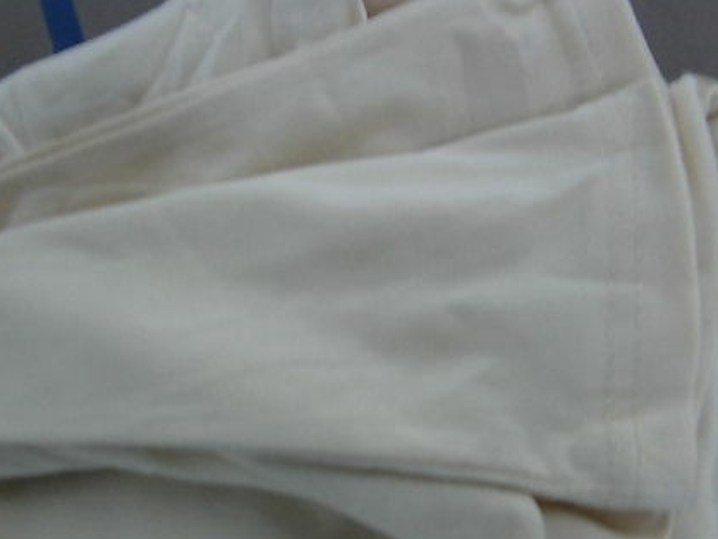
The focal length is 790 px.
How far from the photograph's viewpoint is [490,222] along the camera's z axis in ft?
0.671

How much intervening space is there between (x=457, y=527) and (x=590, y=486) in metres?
0.034

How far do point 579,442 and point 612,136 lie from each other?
8.0cm

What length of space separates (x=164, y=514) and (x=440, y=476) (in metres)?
0.071

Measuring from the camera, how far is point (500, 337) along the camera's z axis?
0.657 feet

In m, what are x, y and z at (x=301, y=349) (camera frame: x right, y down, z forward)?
(-0.014, 0.020, 0.195)

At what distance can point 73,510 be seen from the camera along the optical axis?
201 millimetres

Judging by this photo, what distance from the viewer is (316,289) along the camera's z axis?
20.0 centimetres

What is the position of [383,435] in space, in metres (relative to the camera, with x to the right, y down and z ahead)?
(0.006, 0.039, 0.190)

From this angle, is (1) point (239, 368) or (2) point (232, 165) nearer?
(1) point (239, 368)

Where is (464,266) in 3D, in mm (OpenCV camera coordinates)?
(27, -1, 203)

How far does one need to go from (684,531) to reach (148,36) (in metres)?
0.192

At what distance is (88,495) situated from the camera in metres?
0.201

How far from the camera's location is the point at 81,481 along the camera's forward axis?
20.1cm

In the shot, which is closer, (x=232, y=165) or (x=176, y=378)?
(x=176, y=378)

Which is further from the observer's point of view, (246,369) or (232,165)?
(232,165)

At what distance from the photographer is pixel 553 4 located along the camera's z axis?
22.8 cm

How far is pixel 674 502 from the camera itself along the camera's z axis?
0.657ft

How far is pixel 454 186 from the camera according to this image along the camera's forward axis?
0.681 ft

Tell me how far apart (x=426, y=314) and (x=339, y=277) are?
2.4 centimetres
